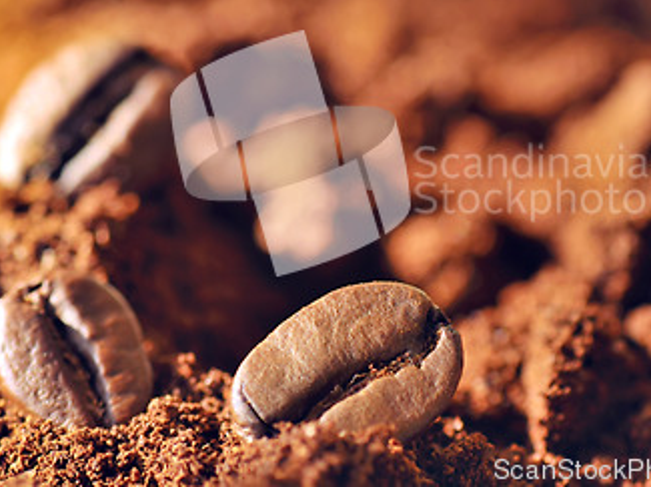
Length of the whole coffee bean @ (353, 363) (longest side)? A rough figure will do. Reply in plain English.

close to 1 centimetre

